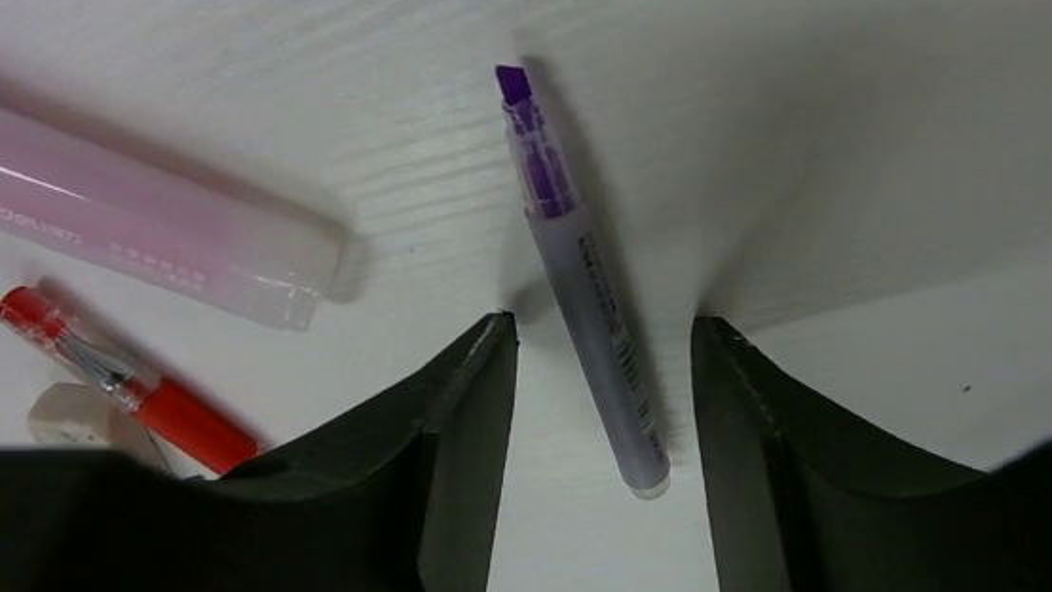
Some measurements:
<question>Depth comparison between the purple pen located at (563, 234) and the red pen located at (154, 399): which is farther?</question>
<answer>red pen</answer>
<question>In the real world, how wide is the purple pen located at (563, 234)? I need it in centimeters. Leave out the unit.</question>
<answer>1</answer>
